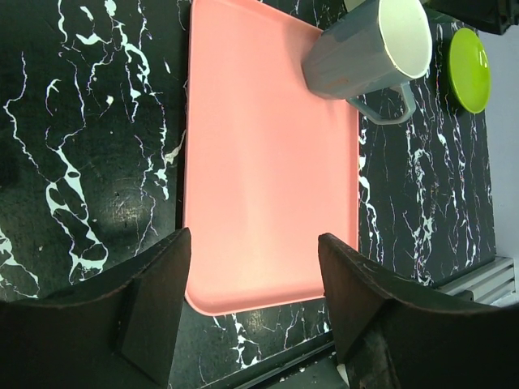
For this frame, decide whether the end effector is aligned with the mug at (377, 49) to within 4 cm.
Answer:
no
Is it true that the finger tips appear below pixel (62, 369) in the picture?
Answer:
No.
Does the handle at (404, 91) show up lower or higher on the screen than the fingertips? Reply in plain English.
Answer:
The handle at (404, 91) is higher in the photo.
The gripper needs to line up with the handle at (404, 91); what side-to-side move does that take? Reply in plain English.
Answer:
The off-center distance of the handle at (404, 91) from the gripper centerline is 13.8 cm right.
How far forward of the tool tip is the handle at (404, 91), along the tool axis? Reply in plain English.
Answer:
The approach-axis offset between the TCP and the handle at (404, 91) is 19.0 cm.
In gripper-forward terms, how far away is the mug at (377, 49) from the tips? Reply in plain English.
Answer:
Only counting the approach direction, the mug at (377, 49) is forward of the fingertip plane by 19.0 cm.
